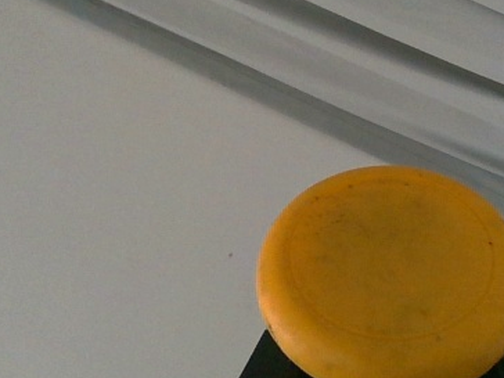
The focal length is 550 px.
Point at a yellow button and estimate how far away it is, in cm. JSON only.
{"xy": [392, 277], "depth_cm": 7.0}
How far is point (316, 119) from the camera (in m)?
0.86
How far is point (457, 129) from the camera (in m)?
0.80
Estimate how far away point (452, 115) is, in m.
0.77
